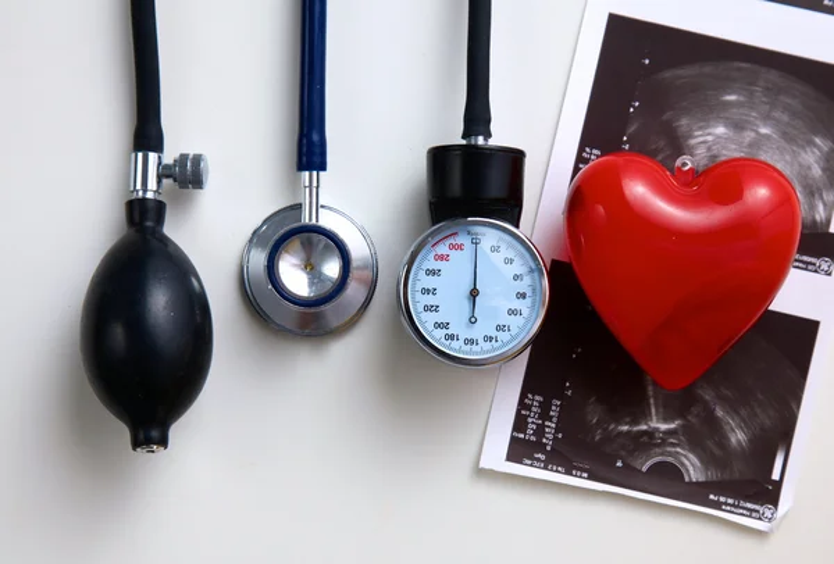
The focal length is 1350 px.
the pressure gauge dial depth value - 18.1 inches
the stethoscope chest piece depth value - 18.8 inches
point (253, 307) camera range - 18.9 inches
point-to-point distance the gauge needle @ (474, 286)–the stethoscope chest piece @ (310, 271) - 2.4 inches
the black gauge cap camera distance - 17.9 inches
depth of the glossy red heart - 17.9 inches
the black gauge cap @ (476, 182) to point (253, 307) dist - 3.7 inches
